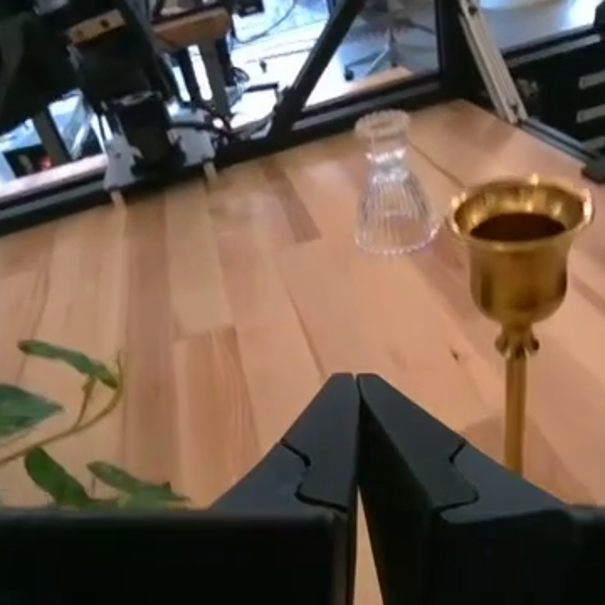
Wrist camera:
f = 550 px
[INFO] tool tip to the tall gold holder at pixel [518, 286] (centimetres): 5.4
